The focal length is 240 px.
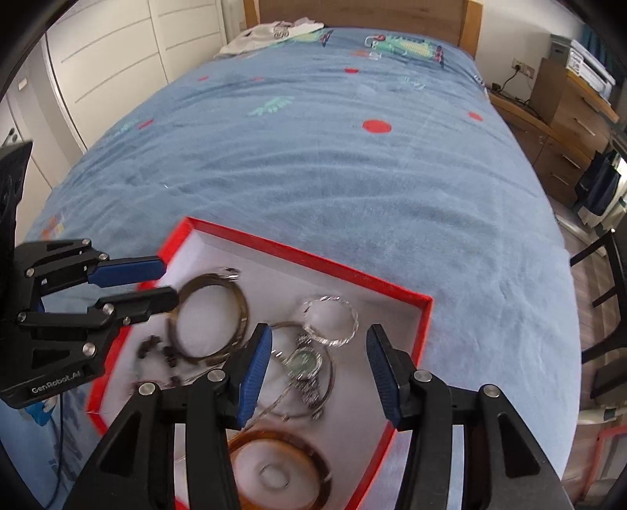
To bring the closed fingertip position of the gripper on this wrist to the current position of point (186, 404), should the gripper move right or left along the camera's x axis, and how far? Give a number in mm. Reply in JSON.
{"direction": "left", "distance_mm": 47}

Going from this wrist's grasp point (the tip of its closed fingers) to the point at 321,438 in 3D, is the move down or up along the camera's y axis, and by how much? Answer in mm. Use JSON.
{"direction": "down", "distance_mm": 73}

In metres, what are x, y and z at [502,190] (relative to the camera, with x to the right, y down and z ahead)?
(0.240, -0.100, 0.236)

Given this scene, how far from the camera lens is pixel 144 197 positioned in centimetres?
25.3

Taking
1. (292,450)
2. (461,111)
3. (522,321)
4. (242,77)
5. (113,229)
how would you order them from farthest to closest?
(242,77) > (461,111) > (113,229) > (522,321) > (292,450)

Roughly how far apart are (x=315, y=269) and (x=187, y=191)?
198 mm

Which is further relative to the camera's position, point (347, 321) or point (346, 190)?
point (346, 190)

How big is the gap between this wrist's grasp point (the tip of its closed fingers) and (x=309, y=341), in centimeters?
3.5

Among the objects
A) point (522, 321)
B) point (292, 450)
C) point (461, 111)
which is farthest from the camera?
point (461, 111)

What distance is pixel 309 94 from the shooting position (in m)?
0.395

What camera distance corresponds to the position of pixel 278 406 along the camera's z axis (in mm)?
140

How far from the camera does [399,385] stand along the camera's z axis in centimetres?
7.2

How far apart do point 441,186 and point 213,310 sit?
25.6cm

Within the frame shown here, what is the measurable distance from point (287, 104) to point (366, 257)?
1.156ft

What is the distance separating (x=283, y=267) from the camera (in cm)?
18.1

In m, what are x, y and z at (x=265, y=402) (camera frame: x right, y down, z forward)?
(-0.036, 0.091, 0.142)

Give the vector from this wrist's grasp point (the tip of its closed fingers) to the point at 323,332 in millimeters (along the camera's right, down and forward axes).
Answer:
(2, 8, 34)

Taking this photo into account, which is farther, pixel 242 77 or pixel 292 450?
pixel 242 77

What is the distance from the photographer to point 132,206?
24.7 cm

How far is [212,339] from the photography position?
0.167 metres

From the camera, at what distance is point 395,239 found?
0.649 ft

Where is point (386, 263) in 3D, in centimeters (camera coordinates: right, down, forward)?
(5.3, -0.3, 18.7)

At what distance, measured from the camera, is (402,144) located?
281 mm

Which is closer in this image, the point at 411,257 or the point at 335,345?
the point at 335,345

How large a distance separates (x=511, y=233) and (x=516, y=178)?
15.6cm

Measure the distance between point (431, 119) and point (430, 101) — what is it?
12.7 centimetres

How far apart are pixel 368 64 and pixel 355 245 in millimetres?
748
